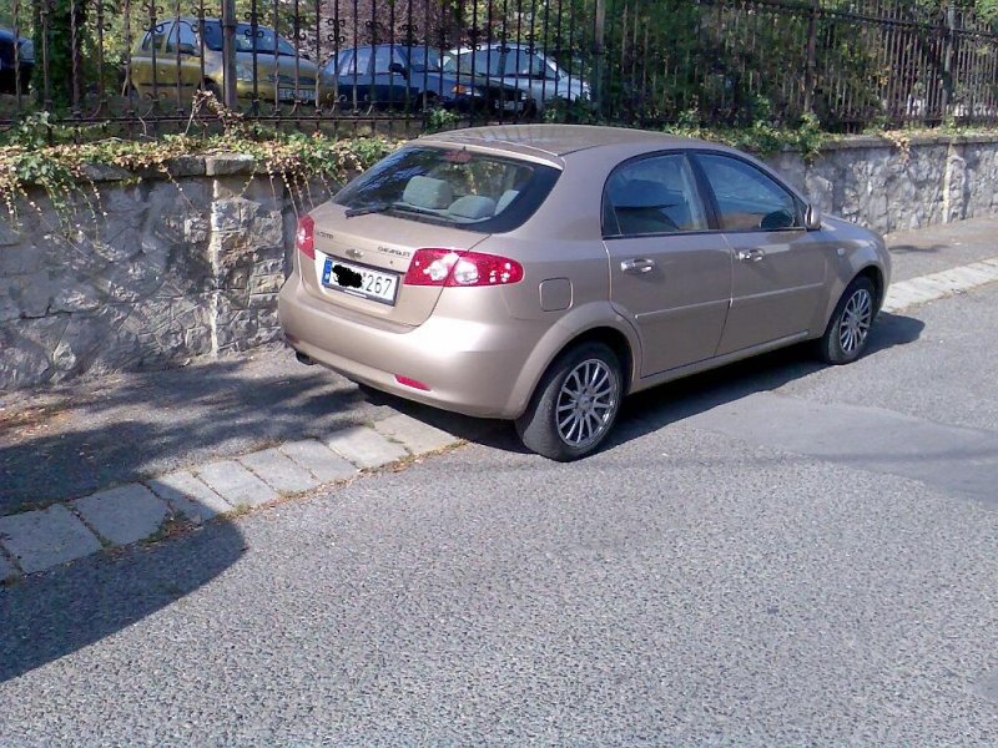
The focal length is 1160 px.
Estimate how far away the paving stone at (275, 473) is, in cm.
566.4
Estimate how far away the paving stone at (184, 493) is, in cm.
534.0
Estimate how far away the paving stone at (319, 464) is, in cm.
584.0
